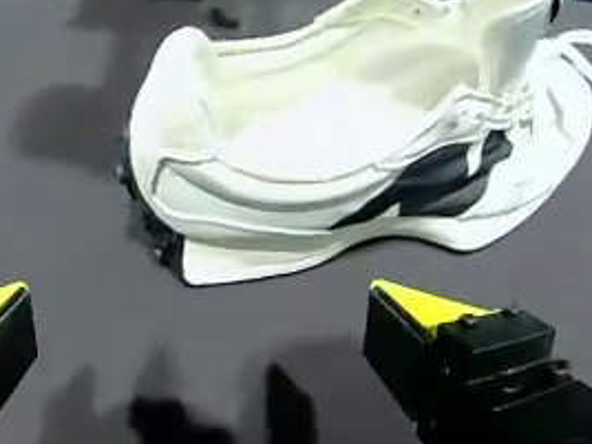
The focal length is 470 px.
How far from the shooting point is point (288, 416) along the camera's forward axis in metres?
0.216

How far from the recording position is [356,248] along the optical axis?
257 mm

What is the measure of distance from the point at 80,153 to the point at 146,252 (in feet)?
0.259

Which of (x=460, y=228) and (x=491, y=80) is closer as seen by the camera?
(x=491, y=80)

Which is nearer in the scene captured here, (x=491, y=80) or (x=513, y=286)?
(x=491, y=80)

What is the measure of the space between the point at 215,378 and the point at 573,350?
210mm

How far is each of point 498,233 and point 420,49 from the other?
0.119 metres

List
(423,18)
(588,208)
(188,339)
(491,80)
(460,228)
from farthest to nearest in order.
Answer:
(588,208) > (460,228) > (188,339) > (423,18) > (491,80)

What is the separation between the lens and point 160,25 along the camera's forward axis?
0.313m

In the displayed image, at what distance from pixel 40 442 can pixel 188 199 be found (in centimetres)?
14.7

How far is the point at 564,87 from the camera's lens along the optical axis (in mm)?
242

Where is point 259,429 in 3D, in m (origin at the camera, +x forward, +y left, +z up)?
(0.212, 0.013, -0.101)

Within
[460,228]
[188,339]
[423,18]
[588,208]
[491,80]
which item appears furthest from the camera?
[588,208]

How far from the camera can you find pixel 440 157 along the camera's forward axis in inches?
7.41

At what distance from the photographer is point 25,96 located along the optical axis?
0.273 meters

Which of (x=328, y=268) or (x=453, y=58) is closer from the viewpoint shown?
(x=453, y=58)

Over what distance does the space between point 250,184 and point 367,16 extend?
9.4cm

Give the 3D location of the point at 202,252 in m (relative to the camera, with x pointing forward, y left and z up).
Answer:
(0.220, 0.044, -0.015)

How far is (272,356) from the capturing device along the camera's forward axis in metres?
0.228

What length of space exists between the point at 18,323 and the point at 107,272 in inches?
5.53

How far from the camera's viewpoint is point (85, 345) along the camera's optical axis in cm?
21.6

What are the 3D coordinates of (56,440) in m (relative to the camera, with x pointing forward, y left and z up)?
(0.193, 0.109, -0.115)

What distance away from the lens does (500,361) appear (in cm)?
7.8
